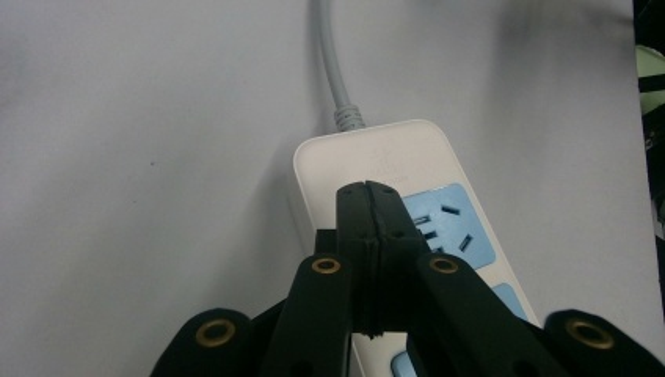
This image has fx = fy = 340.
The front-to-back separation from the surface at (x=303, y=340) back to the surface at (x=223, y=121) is 0.11 m.
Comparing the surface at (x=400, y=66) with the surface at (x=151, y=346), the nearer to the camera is the surface at (x=151, y=346).
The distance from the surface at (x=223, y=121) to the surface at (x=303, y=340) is 0.13 m.
